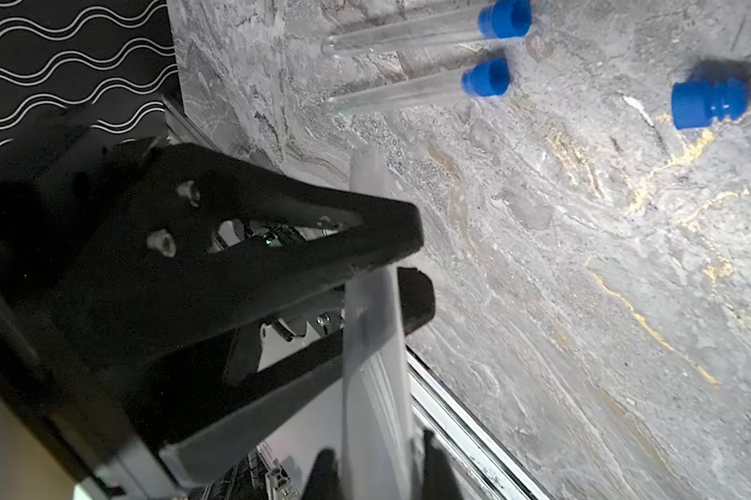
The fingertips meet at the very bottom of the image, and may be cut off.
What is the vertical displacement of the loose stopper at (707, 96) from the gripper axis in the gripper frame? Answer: The loose stopper at (707, 96) is 4.3 cm up.
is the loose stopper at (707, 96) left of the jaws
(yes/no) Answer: No.
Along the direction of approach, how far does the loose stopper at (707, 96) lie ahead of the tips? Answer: The loose stopper at (707, 96) is 10.3 cm ahead.
